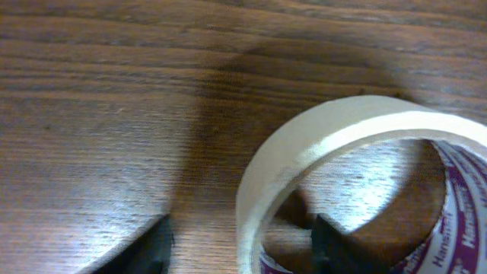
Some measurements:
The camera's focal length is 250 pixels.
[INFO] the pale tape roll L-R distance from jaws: right: 2.7 centimetres
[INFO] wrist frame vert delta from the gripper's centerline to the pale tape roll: up: 4.9 centimetres
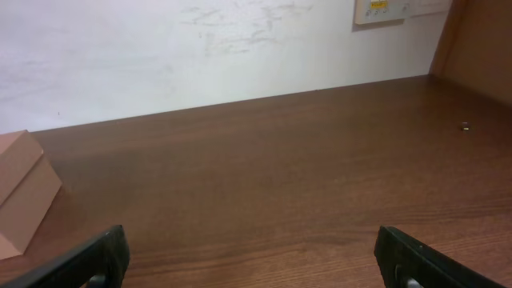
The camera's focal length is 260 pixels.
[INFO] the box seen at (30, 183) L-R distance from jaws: left: 30.0 centimetres
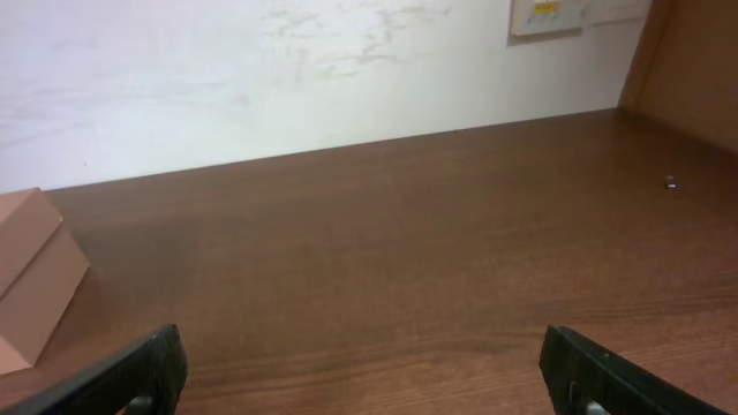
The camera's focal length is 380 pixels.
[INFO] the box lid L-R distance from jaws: left: 30.7 centimetres
